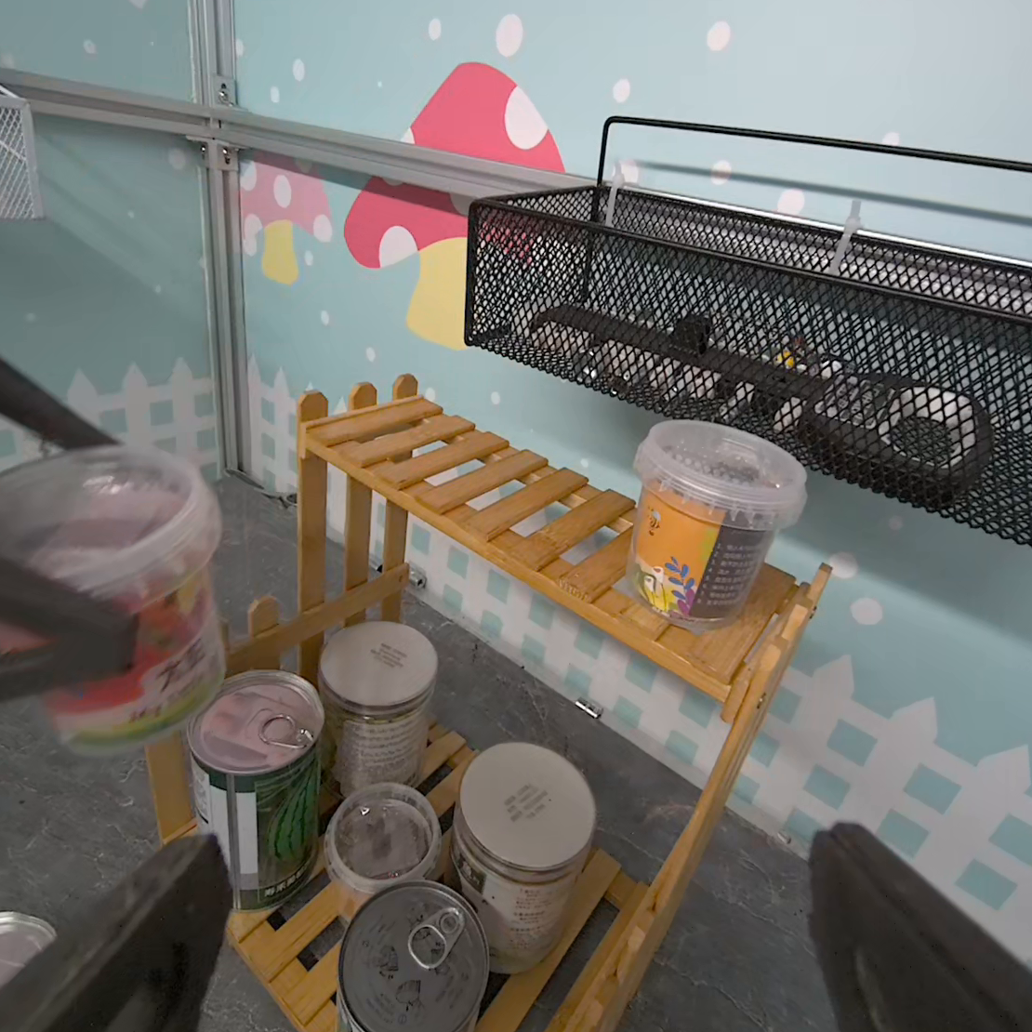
[request] Tell me the width of the white-lidded jar @ 525,809 in the real world. Tell me briefly.
[reply] The breadth of the white-lidded jar @ 525,809 is about 7.5 centimetres.
[request] How far back from the lens is the tall can @ 414,941? Tell me briefly.
[reply] The camera sees the tall can @ 414,941 at a depth of 32.1 centimetres.
